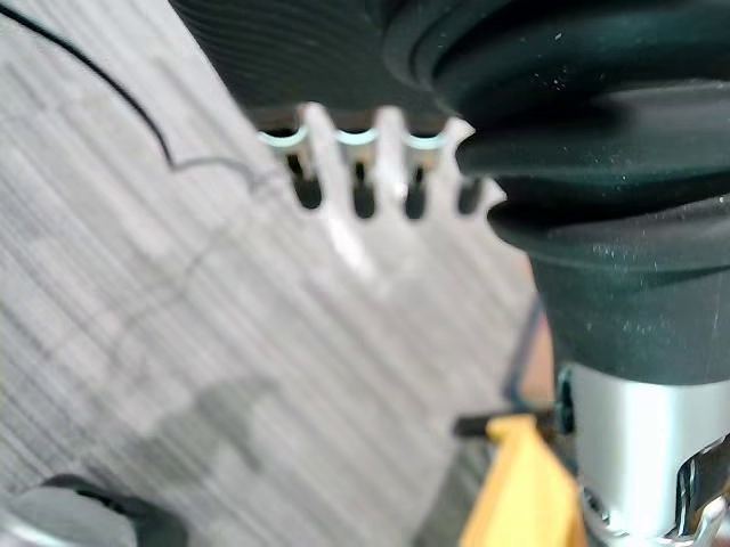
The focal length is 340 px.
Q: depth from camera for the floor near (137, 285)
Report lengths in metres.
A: 0.541 metres
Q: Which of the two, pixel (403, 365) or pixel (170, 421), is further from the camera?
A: Pixel (403, 365)
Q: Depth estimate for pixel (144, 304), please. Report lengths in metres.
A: 0.537 metres
